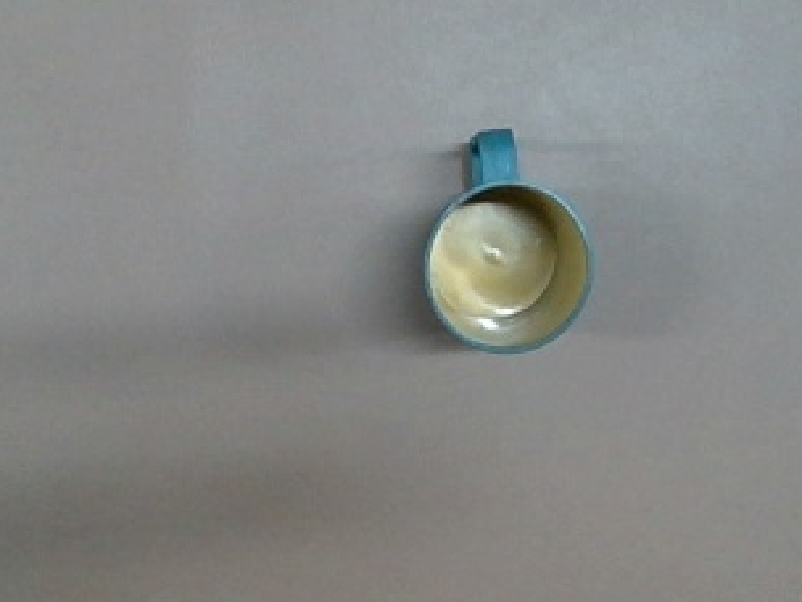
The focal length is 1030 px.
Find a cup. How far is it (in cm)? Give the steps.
Pixel: (510, 262)
Endpoints: (474, 347), (541, 189)
Size in pixels = √((541 - 474)² + (347 - 189)²) = 172 px
Physical size ≈ 9.2 cm
Distance = focal length · physical size / size in pixels = 1030 · 9.2 / 172 = 55.1 cm
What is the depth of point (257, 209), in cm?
57.8
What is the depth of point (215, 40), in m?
0.563
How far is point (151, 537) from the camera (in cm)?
61.0
